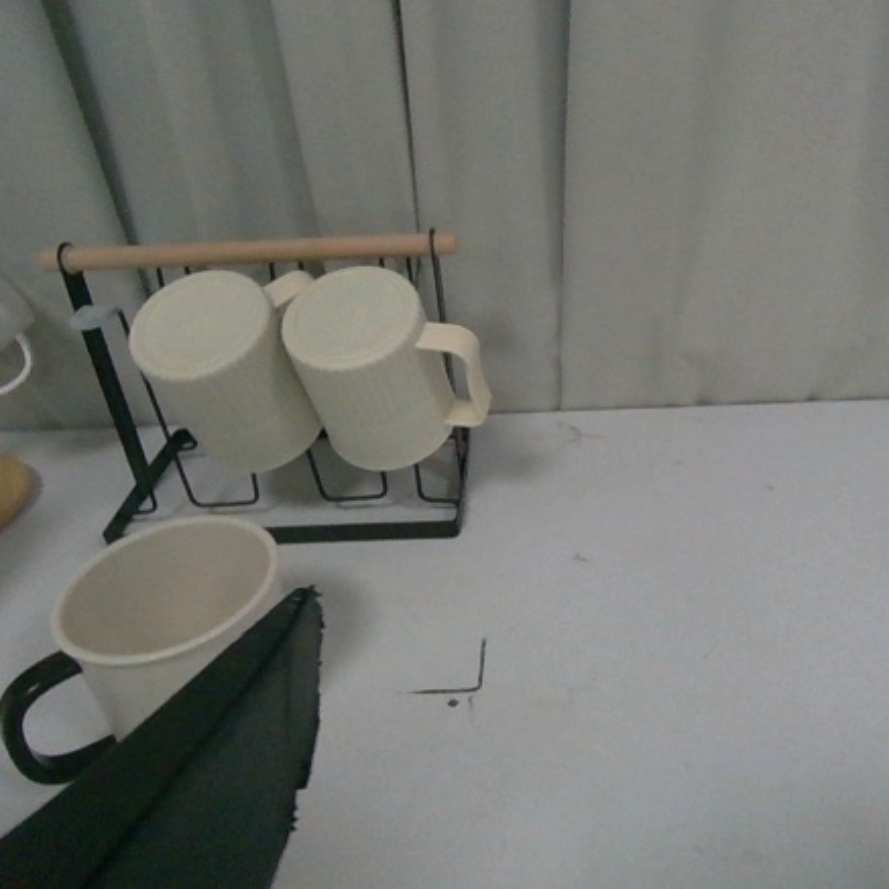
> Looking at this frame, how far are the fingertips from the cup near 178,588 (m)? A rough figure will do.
0.37m
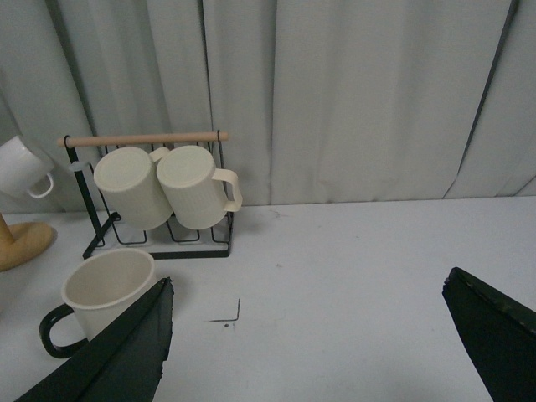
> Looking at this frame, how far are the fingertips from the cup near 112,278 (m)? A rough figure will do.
0.37m
